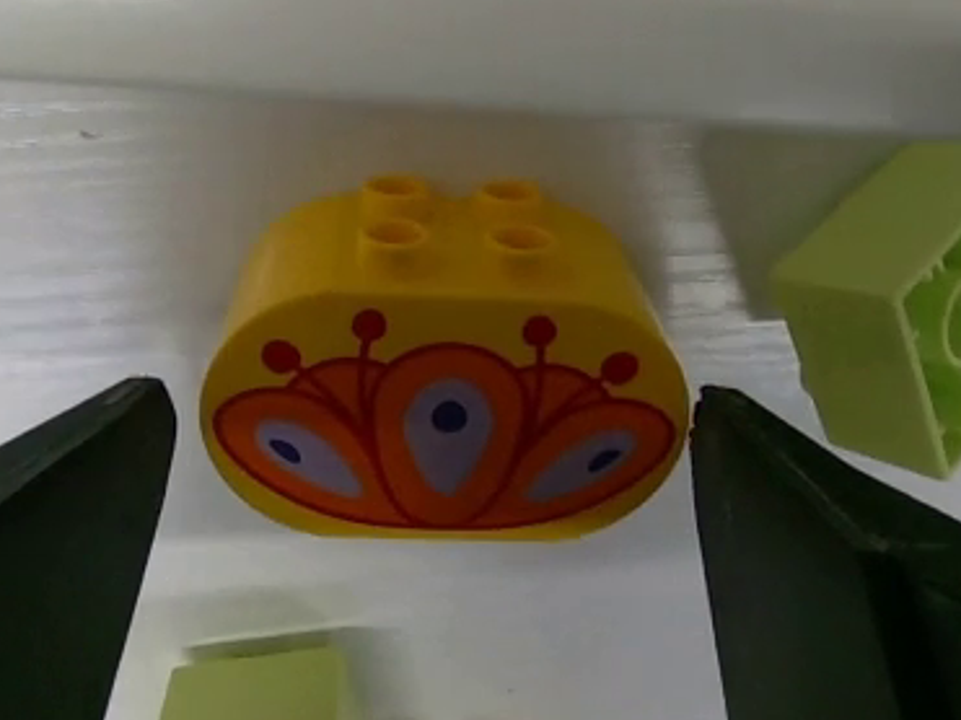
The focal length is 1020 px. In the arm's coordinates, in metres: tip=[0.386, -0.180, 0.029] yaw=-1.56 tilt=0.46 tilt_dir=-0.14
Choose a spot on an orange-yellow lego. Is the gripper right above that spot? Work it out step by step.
Orange-yellow lego: at (449, 392)
Where the gripper would land: (414, 408)
Offset right in the image ~ 0.004 m
Offset up in the image ~ 0.013 m
Image right, in the arm's axes = (cos(yaw), sin(yaw)) = (cos(-1.56), sin(-1.56)) = (0.011, -1.000)
Image up, in the arm's axes = (-sin(yaw), cos(yaw)) = (1.000, 0.011)
Move = offset right * image right + offset up * image up = 0.004 * (0.011, -1.000) + 0.013 * (1.000, 0.011) = (0.013, -0.004) m
New position = tip + move = (0.386, -0.180) + (0.013, -0.004) = (0.399, -0.184) m
Length of the move = sqrt(0.013**2 + (-0.004)**2) = 0.014 m
Lined up (within 0.02 m)? 0.014 < 0.02, so yes
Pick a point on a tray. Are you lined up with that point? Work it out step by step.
Tray: at (407, 3)
Where the gripper would land: (414, 408)
Offset right in the image ~ -0.001 m
Offset up in the image ~ 0.070 m
Image right, in the arm's axes = (cos(yaw), sin(yaw)) = (cos(-1.56), sin(-1.56)) = (0.011, -1.000)
Image up, in the arm's axes = (-sin(yaw), cos(yaw)) = (1.000, 0.011)
Move = offset right * image right + offset up * image up = -0.001 * (0.011, -1.000) + 0.070 * (1.000, 0.011) = (0.070, 0.002) m
New position = tip + move = (0.386, -0.180) + (0.070, 0.002) = (0.456, -0.178) m
Length of the move = sqrt(0.070**2 + 0.002**2) = 0.070 m
Lined up (within 0.02 m)? 0.070 >= 0.02, so no
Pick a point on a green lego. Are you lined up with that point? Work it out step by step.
Green lego: at (946, 299)
Where the gripper would land: (414, 408)
Offset right in the image ~ 0.068 m
Offset up in the image ~ 0.022 m
Image right, in the arm's axes = (cos(yaw), sin(yaw)) = (cos(-1.56), sin(-1.56)) = (0.011, -1.000)
Image up, in the arm's axes = (-sin(yaw), cos(yaw)) = (1.000, 0.011)
Move = offset right * image right + offset up * image up = 0.068 * (0.011, -1.000) + 0.022 * (1.000, 0.011) = (0.023, -0.068) m
New position = tip + move = (0.386, -0.180) + (0.023, -0.068) = (0.409, -0.248) m
Length of the move = sqrt(0.023**2 + (-0.068)**2) = 0.072 m
Lined up (within 0.02 m)? 0.072 >= 0.02, so no
